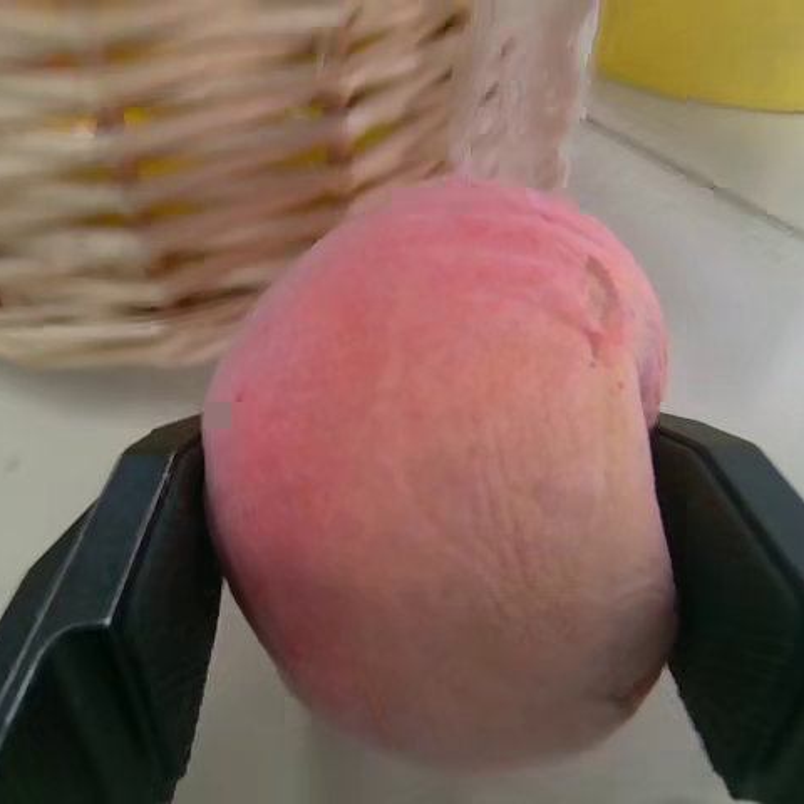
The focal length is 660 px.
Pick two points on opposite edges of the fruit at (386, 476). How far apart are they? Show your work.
Actual span ≈ 4.7 cm
Edge pixels: (207, 481), (649, 469)
Apparent span = √((649 - 207)² + (481 - 469)²) = 442 px
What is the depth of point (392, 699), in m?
0.067
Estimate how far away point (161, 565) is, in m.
0.065
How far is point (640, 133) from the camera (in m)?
0.215
